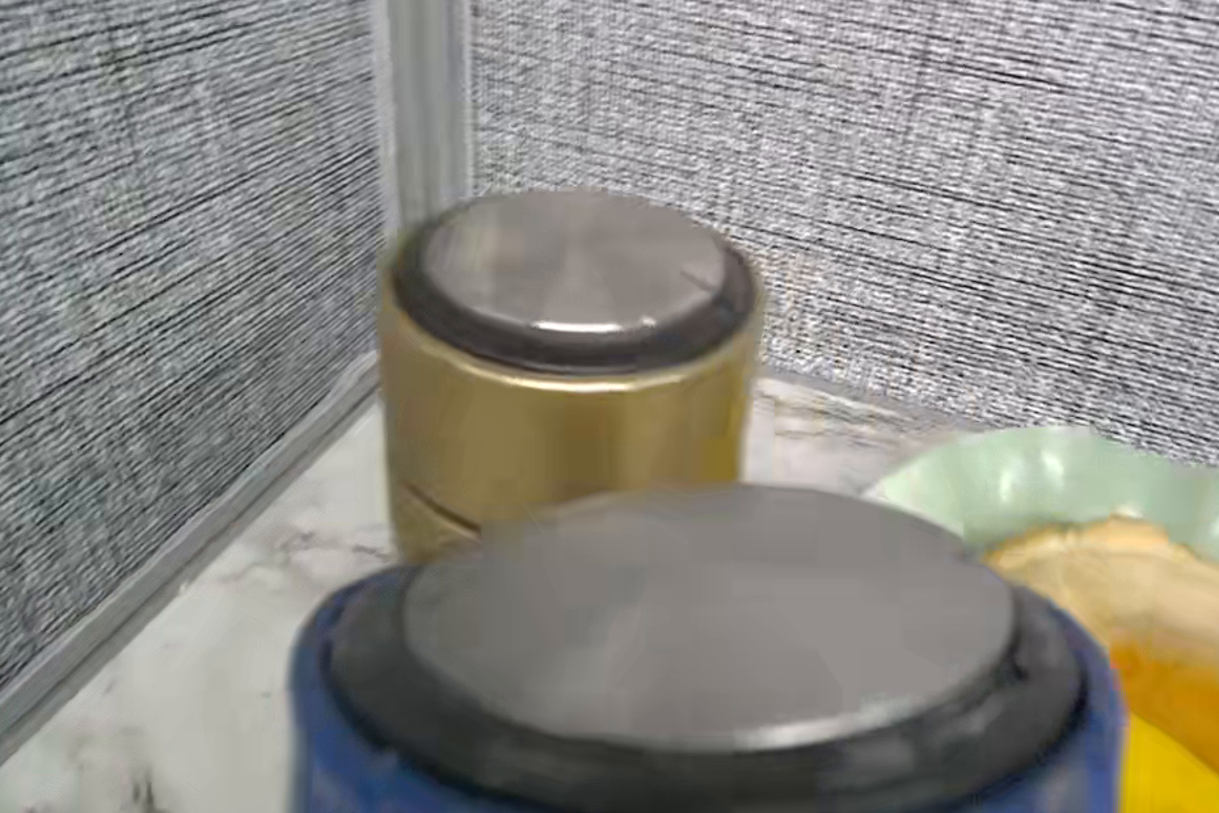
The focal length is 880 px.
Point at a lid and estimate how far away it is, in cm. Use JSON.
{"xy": [565, 282], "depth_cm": 13.4}
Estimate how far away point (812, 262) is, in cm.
53.8
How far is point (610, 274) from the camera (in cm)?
13.7
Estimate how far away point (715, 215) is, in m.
0.542
